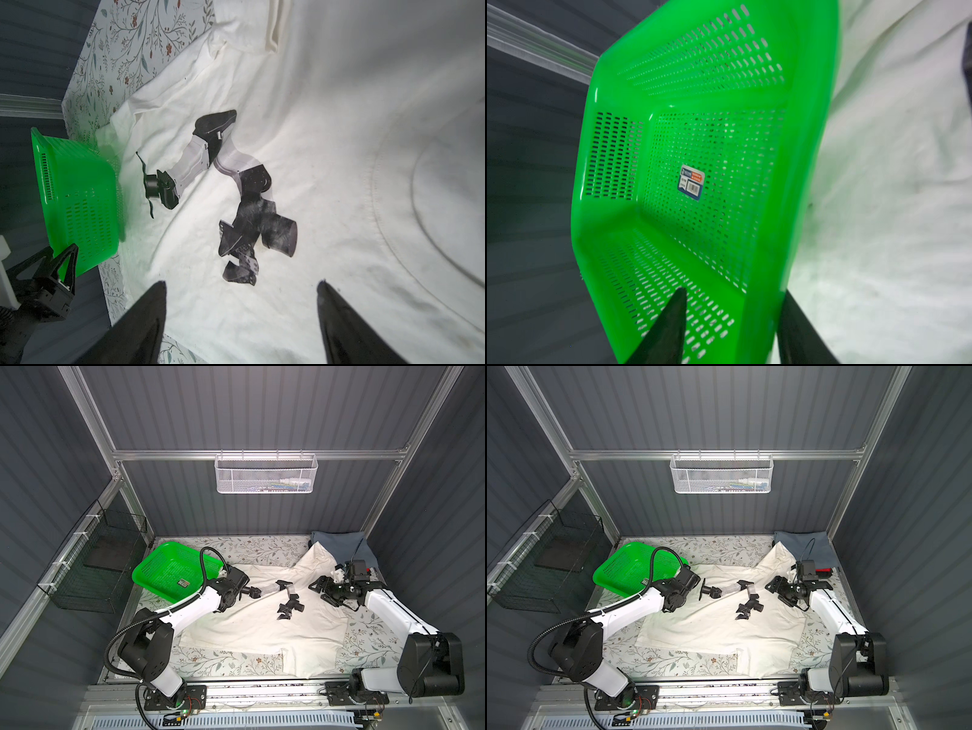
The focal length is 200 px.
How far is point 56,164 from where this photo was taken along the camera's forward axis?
13.96 inches

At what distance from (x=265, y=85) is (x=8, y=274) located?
0.42 meters

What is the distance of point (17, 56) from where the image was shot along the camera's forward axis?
48.3 cm

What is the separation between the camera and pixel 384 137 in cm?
14.3

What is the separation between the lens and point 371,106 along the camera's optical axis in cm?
14.4

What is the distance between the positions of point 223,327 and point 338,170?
0.26 meters

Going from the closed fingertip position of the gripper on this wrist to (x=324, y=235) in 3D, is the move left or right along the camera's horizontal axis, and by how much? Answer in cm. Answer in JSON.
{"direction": "right", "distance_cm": 7.4}

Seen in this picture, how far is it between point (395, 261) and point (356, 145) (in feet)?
0.28

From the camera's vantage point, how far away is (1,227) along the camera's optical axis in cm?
56.9

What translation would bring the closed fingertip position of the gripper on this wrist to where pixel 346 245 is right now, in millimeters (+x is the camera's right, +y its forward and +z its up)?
(87, 75, -1)

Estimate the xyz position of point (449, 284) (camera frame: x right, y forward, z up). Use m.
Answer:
(0.134, 0.134, -0.062)

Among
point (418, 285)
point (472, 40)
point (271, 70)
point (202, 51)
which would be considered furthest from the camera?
point (202, 51)

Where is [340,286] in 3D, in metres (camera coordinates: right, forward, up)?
(0.085, 0.178, -0.085)

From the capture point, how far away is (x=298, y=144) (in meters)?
0.18

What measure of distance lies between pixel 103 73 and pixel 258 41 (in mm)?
395

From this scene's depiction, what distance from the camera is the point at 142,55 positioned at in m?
0.32

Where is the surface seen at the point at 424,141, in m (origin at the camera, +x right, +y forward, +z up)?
(0.116, 0.130, 0.024)

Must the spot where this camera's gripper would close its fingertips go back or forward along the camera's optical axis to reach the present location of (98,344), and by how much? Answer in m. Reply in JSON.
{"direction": "back", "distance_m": 0.034}

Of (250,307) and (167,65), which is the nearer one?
(250,307)

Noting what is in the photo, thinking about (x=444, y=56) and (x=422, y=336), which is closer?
(x=444, y=56)

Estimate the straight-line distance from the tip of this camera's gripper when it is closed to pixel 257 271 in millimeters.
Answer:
149

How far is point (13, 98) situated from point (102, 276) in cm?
57.5

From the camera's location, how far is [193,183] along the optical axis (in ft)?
0.94

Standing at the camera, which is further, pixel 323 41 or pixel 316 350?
pixel 316 350

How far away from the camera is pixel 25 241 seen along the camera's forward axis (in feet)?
1.97

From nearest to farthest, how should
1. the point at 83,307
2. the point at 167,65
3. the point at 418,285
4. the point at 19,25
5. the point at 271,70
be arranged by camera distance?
the point at 418,285
the point at 271,70
the point at 167,65
the point at 19,25
the point at 83,307

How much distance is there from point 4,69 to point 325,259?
32.30 inches
